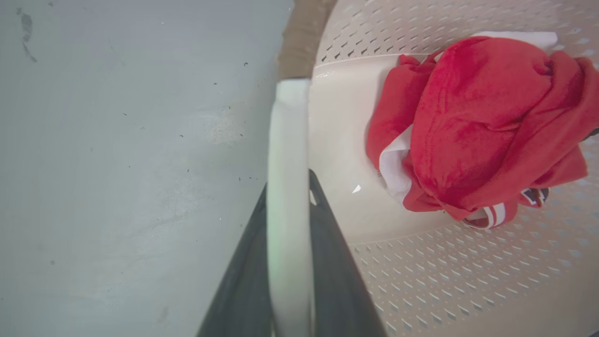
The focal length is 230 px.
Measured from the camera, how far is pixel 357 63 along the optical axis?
247mm

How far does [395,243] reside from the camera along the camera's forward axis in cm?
27.8

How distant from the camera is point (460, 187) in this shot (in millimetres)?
207

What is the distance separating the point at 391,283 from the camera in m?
0.220

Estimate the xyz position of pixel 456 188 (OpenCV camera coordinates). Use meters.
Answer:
(0.144, 0.026, 0.208)

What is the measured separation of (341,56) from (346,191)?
0.151 meters

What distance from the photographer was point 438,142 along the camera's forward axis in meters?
0.206

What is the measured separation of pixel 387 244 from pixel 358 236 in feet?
0.118

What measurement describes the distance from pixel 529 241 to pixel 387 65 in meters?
0.238

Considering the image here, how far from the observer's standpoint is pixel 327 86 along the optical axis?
9.83 inches

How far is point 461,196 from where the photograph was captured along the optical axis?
205 mm

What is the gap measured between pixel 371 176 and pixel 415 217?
0.078 metres

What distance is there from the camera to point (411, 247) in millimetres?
265

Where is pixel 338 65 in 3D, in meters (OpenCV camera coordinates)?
(0.041, -0.102, 0.244)

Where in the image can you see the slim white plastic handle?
(286, 130)
